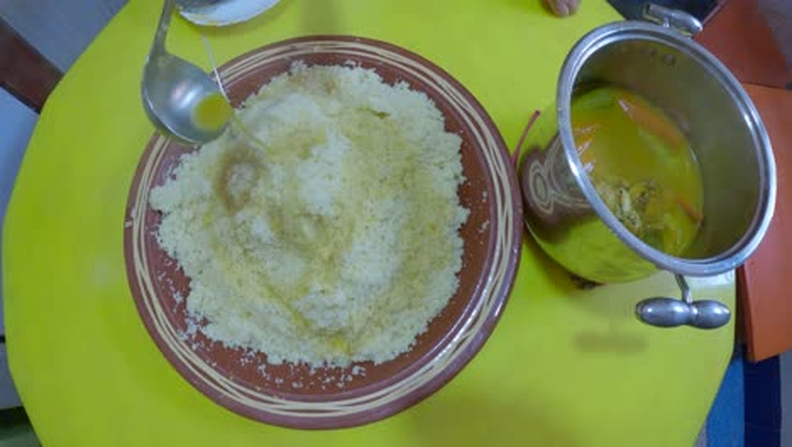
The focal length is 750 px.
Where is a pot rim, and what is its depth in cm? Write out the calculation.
Pixel: (738, 99)
Opposite edges: (593, 31), (742, 261)
Size in the image = √((742 − 593)² + (261 − 31)²) = 274 px
Real size ≈ 23.9 cm
Distance = focal length × real size ÷ size in the image = 750 × 23.9 ÷ 274 = 65.4 cm
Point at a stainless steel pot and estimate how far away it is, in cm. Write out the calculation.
Pixel: (709, 141)
Opposite edges: (652, 5), (655, 324)
Size in the image = √((655 − 652)² + (324 − 5)²) = 319 px
Real size ≈ 29.3 cm
Distance = focal length × real size ÷ size in the image = 750 × 29.3 ÷ 319 = 68.9 cm
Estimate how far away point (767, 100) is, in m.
1.014
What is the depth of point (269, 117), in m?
0.784
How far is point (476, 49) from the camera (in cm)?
85.6
